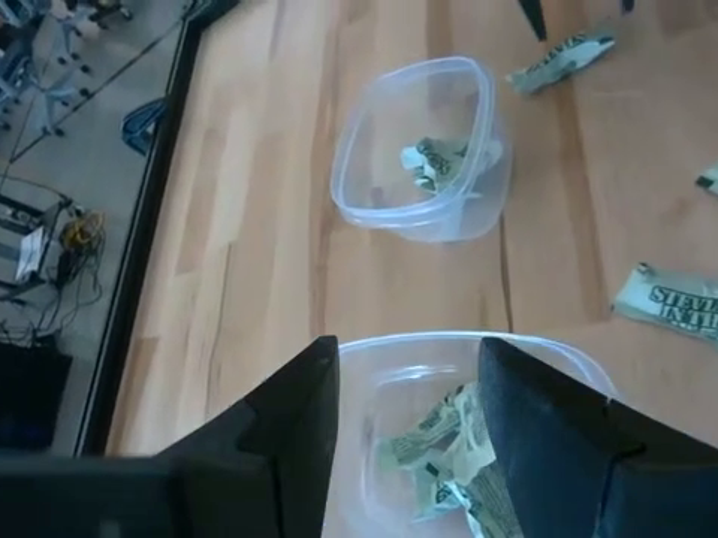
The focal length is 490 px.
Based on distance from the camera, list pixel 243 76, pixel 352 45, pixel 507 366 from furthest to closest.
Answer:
pixel 243 76 > pixel 352 45 > pixel 507 366

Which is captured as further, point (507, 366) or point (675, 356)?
point (675, 356)

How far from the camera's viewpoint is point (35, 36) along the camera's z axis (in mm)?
3828

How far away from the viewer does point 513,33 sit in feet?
0.955

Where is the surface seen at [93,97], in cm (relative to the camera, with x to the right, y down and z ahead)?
(-203.2, -131.0, 372.1)

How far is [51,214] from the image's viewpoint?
302.9 cm

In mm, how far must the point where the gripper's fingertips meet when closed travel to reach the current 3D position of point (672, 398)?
131

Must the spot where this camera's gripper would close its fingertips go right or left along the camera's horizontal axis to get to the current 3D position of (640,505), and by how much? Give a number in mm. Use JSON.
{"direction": "right", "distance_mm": 20}

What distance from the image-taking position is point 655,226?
0.205 m

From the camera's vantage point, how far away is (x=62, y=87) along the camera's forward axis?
3.760m

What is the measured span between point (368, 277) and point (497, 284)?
3.27 inches

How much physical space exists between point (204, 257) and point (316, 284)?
0.143 meters

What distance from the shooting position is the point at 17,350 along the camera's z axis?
2.279m

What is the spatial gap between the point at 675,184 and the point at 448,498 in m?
0.168

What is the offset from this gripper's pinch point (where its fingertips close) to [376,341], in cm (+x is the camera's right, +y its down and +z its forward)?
(-0.2, 2.1, 16.6)

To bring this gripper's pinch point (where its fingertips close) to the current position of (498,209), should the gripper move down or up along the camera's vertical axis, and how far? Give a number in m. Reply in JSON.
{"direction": "up", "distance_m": 0.051}

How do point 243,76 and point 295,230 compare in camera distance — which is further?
point 243,76

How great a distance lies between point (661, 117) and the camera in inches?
8.61

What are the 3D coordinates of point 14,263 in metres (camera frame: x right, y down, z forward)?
(-2.154, -0.032, 3.031)

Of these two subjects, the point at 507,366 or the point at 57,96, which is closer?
the point at 507,366

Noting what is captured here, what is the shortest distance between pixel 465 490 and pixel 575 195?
0.145 meters

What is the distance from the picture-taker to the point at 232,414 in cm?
6.9

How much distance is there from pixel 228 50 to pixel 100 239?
2.581m

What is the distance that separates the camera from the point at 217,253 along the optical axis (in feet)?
1.331

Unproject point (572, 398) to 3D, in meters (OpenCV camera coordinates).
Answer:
(0.033, 0.020, 0.074)

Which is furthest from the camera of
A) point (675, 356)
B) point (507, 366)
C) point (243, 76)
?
point (243, 76)

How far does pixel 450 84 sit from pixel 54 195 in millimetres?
3525
